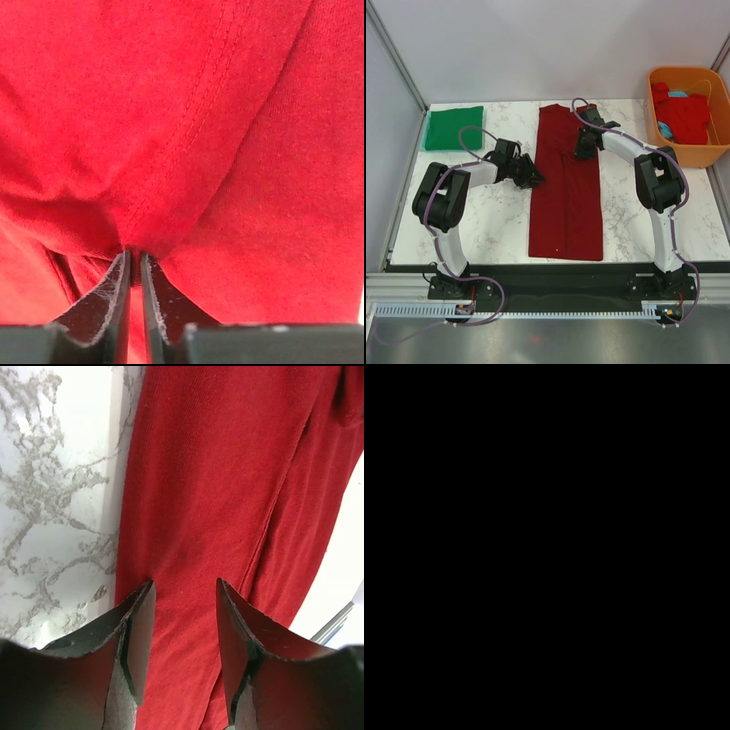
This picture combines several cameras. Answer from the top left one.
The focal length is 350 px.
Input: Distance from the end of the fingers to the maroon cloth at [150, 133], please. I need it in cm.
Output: 5.4
